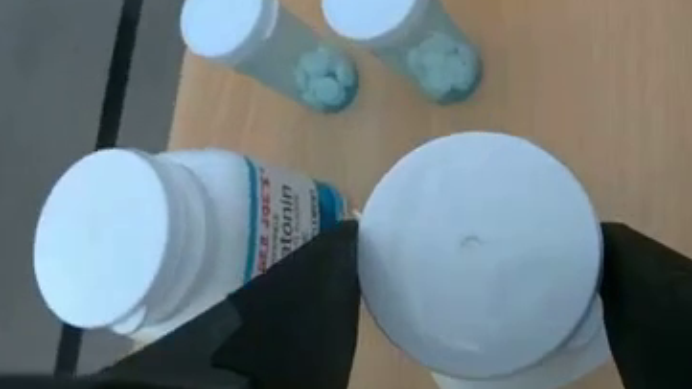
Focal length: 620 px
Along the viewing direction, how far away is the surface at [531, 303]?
~3.6 inches
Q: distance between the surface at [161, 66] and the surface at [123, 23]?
~8.1 inches
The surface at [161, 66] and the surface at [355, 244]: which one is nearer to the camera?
the surface at [355, 244]
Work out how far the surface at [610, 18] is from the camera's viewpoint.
~6.8 inches
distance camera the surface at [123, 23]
~67.8 inches
